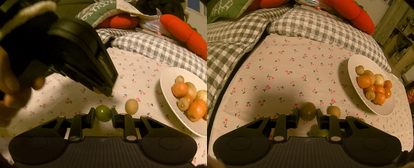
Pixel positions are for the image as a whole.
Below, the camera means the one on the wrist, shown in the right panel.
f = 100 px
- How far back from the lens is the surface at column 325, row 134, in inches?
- Its depth is about 6.2 inches.
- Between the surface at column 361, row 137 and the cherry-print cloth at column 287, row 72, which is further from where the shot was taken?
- The cherry-print cloth at column 287, row 72 is further away.
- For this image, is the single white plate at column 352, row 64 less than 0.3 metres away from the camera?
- Yep.
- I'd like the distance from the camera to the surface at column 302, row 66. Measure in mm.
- Somewhere near 254 millimetres.
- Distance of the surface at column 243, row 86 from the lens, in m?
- Its depth is about 0.191 metres.
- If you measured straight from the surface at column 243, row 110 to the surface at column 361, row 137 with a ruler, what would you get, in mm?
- I'd say 205 millimetres.
